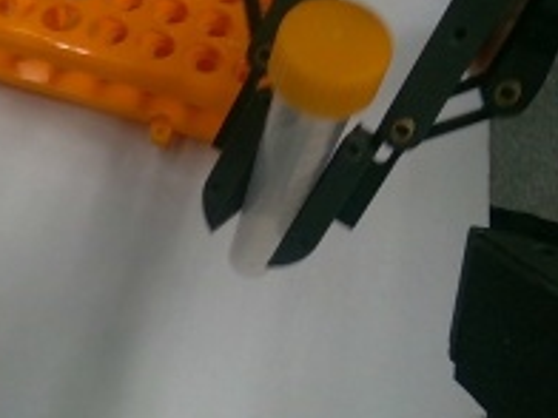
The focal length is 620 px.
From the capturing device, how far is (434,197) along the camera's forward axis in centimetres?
32.8

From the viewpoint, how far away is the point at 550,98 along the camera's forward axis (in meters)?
1.324

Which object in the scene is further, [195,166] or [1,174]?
[195,166]

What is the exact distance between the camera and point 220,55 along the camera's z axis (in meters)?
0.279

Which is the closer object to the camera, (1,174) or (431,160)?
(1,174)

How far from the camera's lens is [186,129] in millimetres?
293

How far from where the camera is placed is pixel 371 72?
11.2 centimetres

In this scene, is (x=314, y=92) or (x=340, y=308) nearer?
(x=314, y=92)

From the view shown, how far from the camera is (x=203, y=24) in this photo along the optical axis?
0.290 metres

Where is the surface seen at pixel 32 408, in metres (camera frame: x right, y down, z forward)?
(-0.099, 0.081, 0.234)

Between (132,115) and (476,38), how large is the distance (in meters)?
0.188

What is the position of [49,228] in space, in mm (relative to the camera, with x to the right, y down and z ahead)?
(-105, 9, 271)

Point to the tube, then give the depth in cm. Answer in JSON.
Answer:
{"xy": [286, 180], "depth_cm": 14.2}

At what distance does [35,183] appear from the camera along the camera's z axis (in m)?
0.280

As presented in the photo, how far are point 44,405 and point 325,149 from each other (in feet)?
0.567

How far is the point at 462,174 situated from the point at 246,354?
0.151m

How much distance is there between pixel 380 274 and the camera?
0.300 m

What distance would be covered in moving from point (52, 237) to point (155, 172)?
0.059 metres
